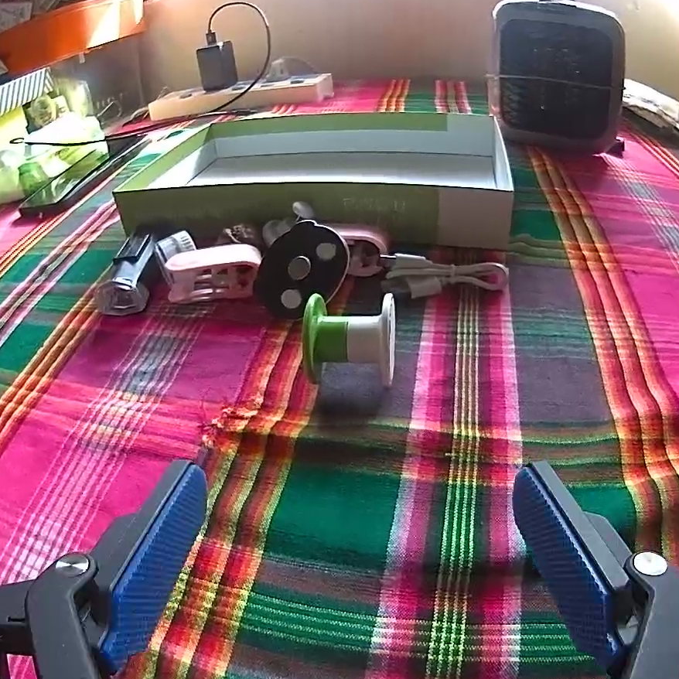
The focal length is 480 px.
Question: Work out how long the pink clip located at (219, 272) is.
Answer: 4.3 cm

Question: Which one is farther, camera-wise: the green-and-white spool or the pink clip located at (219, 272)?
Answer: the pink clip

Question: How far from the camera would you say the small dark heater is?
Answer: 30.3 cm

